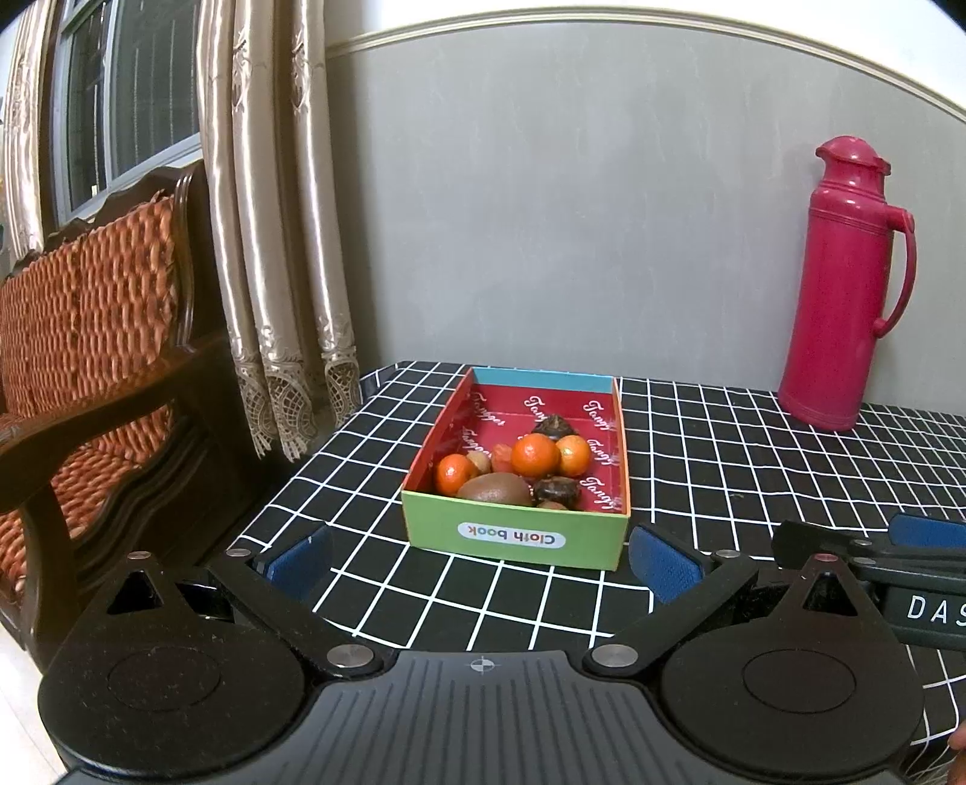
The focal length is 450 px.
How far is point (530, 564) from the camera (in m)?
0.336
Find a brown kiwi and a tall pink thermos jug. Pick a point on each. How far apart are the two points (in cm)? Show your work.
Brown kiwi: at (495, 488), depth: about 35.4 cm
Tall pink thermos jug: at (846, 290), depth: about 40.3 cm
Gap across the image: about 48.7 cm
Depth gap = 40.3 - 35.4 = 4.9 cm
Distance = sqrt(gap across the image^2 + depth gap^2) = sqrt(48.7^2 + 4.9^2) = 48.9 cm
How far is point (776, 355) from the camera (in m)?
0.582
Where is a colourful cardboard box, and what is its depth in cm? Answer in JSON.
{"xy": [514, 534], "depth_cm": 32.1}
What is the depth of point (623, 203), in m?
0.561
